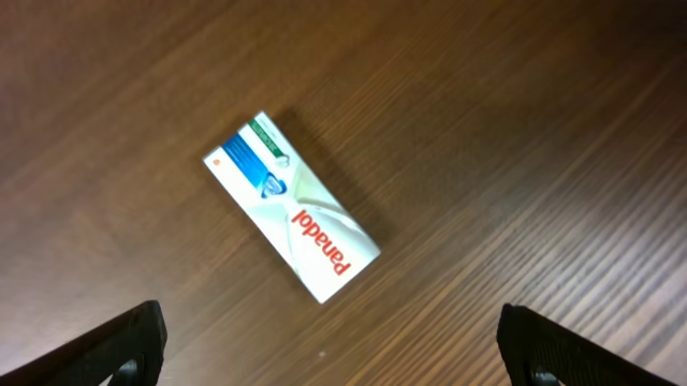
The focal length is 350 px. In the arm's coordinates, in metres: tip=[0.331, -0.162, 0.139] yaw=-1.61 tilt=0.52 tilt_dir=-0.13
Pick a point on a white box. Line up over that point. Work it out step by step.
White box: at (308, 226)
Going straight down, the gripper lands at: (329, 265)
Error right in the picture ≈ -0.014 m
Error up in the picture ≈ 0.023 m
Picture right, in the arm's axes = (cos(yaw), sin(yaw)) = (cos(-1.61), sin(-1.61)) = (-0.039, -0.999)
Picture up, in the arm's axes = (-sin(yaw), cos(yaw)) = (0.999, -0.039)
Move = error right * picture right + error up * picture up = -0.014 * (-0.039, -0.999) + 0.023 * (0.999, -0.039) = (0.024, 0.013) m
Goal = tip + move = (0.331, -0.162) + (0.024, 0.013) = (0.355, -0.149) m
Distance to move = sqrt(0.024^2 + 0.013^2) = 0.027 m
Lined up before the move (within 0.02 m)? 0.027 >= 0.02, so no
